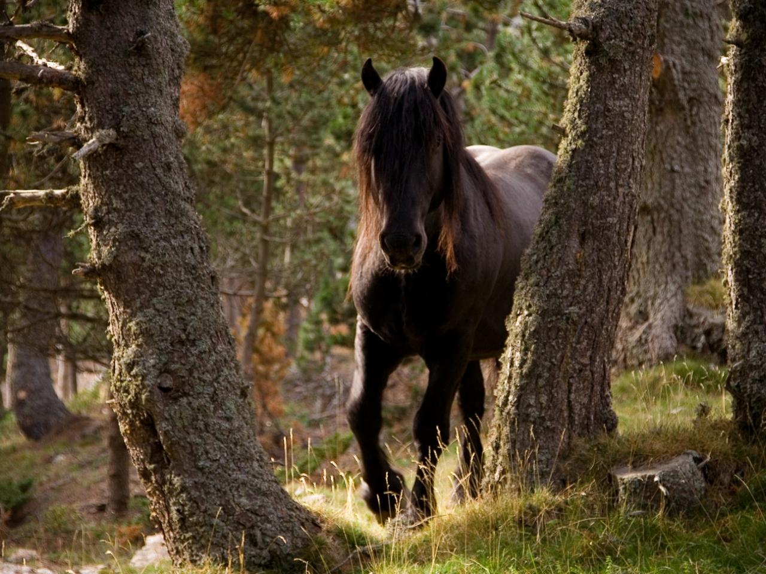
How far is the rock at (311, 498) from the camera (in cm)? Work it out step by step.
Opposite edges: (300, 499), (326, 499)
Physical size ~ 18.8 cm
Size in the image = 326 - 300 = 26 px
Focal length ~ 1660 px
Distance from the camera = focal length * physical size / size in the image = 1660 * 18.8 / 26 = 1200.3 cm
